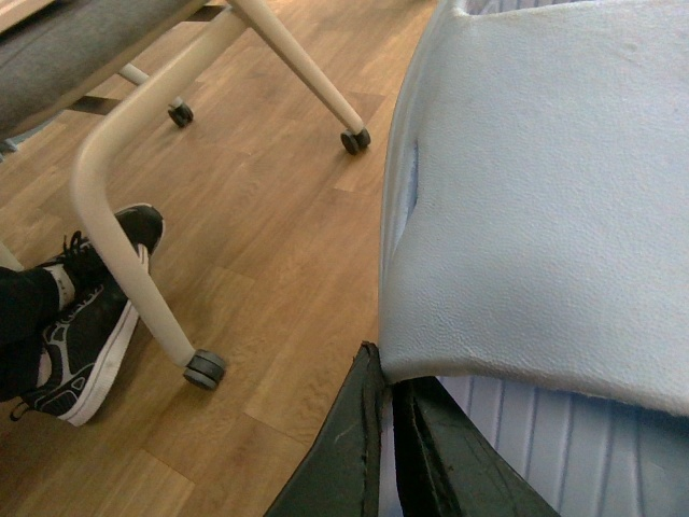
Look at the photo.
If I'm looking through this camera, how far away is the spot at pixel [99, 380]? A rough figure will do. 57 cm
Is the spot at pixel [237, 355] nearer the camera than the spot at pixel [472, 193], or is it the reverse? the spot at pixel [472, 193]
Estimate the distance that separates the spot at pixel [629, 105] and the spot at pixel [472, 193]. A rough figure will do. 3 cm
At what distance from the camera does the spot at pixel [584, 127] appear? A rough figure will do. 8 cm
how far away is the spot at pixel [135, 279] from the camera in this shot
A rough figure will do. 50 cm
Need depth of the spot at pixel [586, 97] from the camera. A rough figure will do. 8 cm
I need the actual distance from the spot at pixel [584, 127] to the spot at pixel [135, 279], not the on-screen one. A rough figure will do. 52 cm
